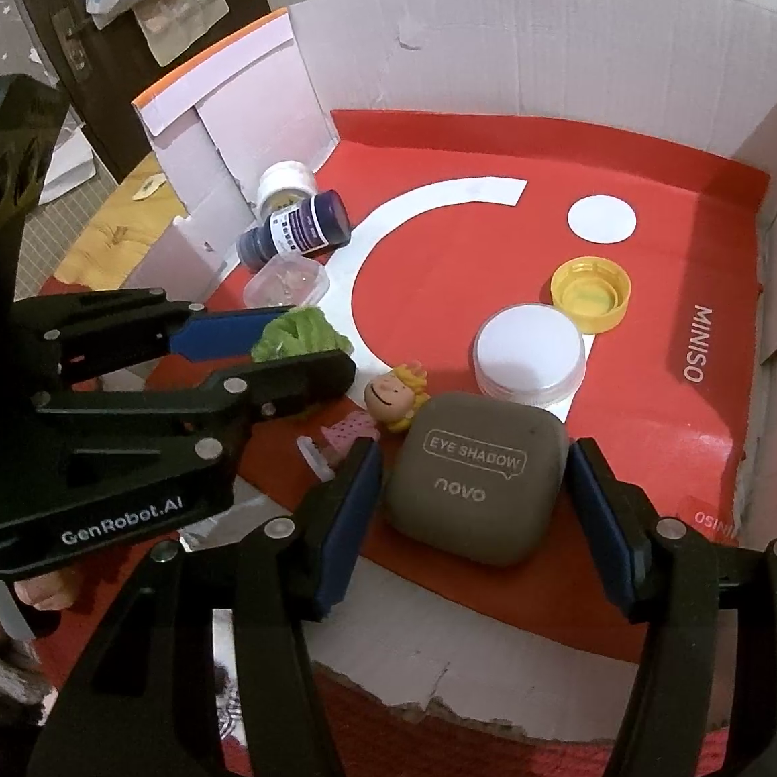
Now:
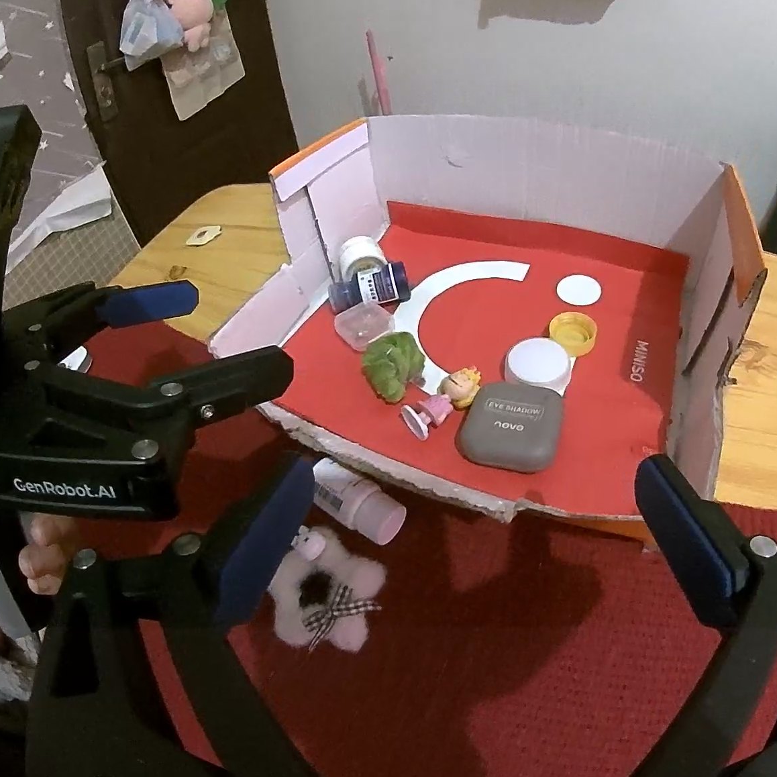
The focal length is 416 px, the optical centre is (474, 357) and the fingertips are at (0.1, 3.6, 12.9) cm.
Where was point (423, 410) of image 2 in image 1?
[326, 446]
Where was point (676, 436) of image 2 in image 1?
[749, 483]
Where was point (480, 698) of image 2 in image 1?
out of view
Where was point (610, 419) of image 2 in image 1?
[648, 455]
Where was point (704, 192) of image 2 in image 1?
out of view
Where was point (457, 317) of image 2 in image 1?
[415, 266]
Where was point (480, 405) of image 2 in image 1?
[418, 440]
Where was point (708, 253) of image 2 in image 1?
out of view
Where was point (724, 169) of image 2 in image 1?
out of view
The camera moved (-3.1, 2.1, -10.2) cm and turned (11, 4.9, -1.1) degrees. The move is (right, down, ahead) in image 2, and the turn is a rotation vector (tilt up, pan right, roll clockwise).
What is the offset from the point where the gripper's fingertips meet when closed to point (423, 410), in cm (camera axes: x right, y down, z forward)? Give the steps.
In image 1: (326, 446)
Lens distortion: small
With the camera's turn undone = (326, 446) rotated by (-11, -4.9, 1.1) degrees = (271, 536)
Disparity in x = 271 − 423 = -152 px
Pixels from centre = 271 − 474 = -203 px
Depth = (focal length × move right − pixels from centre × move ahead) ÷ disparity = (416 × (-3.1) − (-203) × (-10.2)) ÷ (-152) = (-1289.6 − 2070.6) ÷ (-152) = -3360.2 ÷ (-152) = 22.1 cm
Right of the camera = (x − centre x) × depth ÷ focal length = (423 − 474) × 22.1 ÷ 416 = -2.7 cm
Down from the camera = (y − centre y) × depth ÷ focal length = (410 − 357) × 22.1 ÷ 416 = 2.8 cm
From the fingertips = (right, down, depth) − fingertips = (-2.7, 2.8, 22.1) − (0.1, 3.6, 12.9) = (-2.8, -0.8, 9.2) cm
Between the fingers? no
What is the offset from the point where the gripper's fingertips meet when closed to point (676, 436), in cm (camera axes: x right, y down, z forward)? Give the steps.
In image 1: (749, 483)
Lens distortion: noticeable, but triangulation still works here
With the camera's turn undone = (749, 483) rotated by (-11, -4.9, 1.1) degrees = (717, 572)
Disparity in y = 572 − 436 = 136 px
Pixels from centre = 572 − 357 = 215 px
Depth = (focal length × move down − pixels from centre × move ahead) ÷ disparity = (416 × 2.1 − 215 × (-10.2)) ÷ 136 = (873.6 − (-2193)) ÷ 136 = 3066.6 ÷ 136 = 22.5 cm
Right of the camera ≈ 12.1 cm
Down from the camera ≈ 4.8 cm
From the fingertips = (right, down, depth) − fingertips = (12.1, 4.8, 22.5) − (0.1, 3.6, 12.9) = (12.0, 1.2, 9.6) cm
Between the fingers? no
